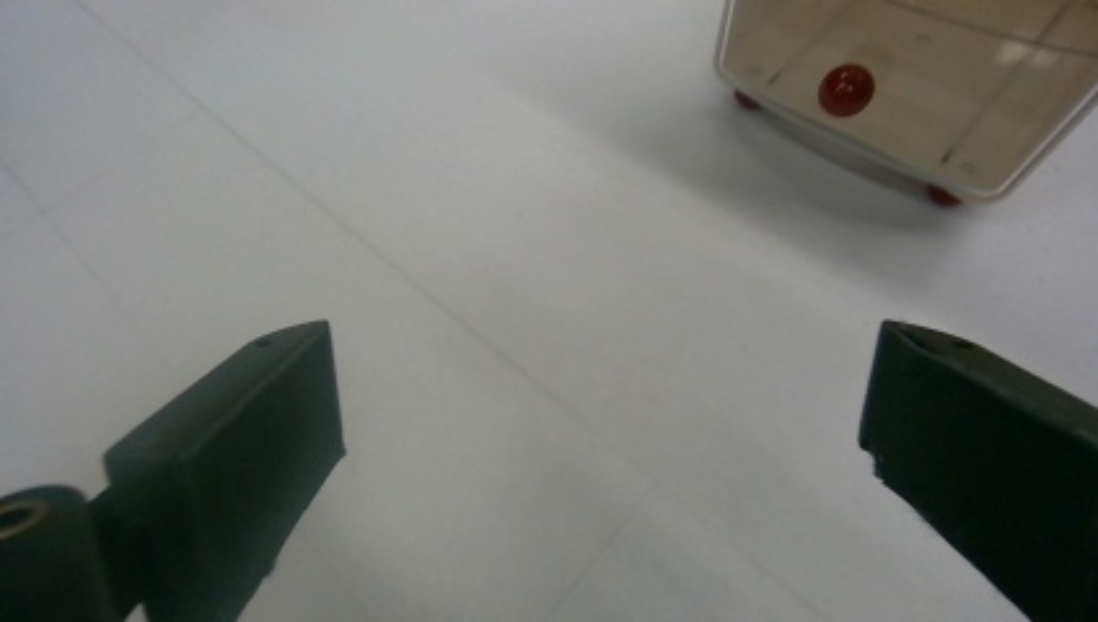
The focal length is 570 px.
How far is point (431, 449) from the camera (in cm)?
20.0
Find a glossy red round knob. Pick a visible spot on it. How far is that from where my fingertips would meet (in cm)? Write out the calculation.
Where the fingertips would meet: at (592, 343), depth ≈ 11.2 cm
Glossy red round knob: at (848, 86), depth ≈ 19.1 cm
Forward = object depth - fingertip depth = 19.1 - 11.2 = 7.9 cm
Right of the fingertips ≈ 9.3 cm
Down from the fingertips ≈ -8.3 cm
Total distance = √(forward² + right² + down²) = √(7.9² + 9.3² + (-8.3)²) = 14.8 cm
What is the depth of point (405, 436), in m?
0.20
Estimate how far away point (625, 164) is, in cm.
25.7
